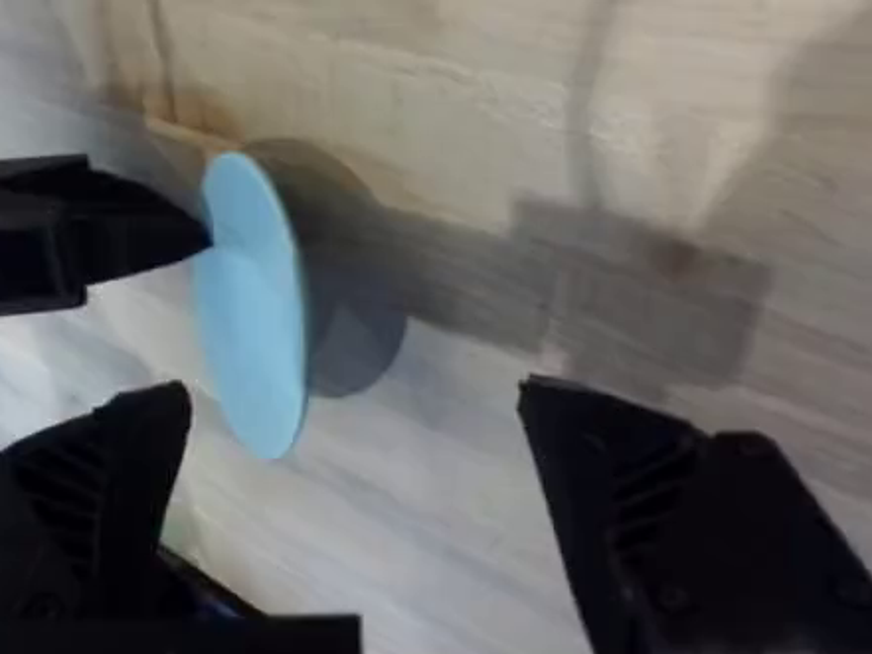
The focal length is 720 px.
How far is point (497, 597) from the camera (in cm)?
30.8
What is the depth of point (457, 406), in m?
0.272
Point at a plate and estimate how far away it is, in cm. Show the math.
Location: (252, 299)
Opposite edges: (238, 154), (261, 457)
Apparent size = sqrt((261 - 238)**2 + (457 - 154)**2) = 304 px
Physical size ~ 11.2 cm
Distance from the camera = focal length * physical size / apparent size = 720 * 11.2 / 304 = 26.5 cm
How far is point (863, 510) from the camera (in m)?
0.203
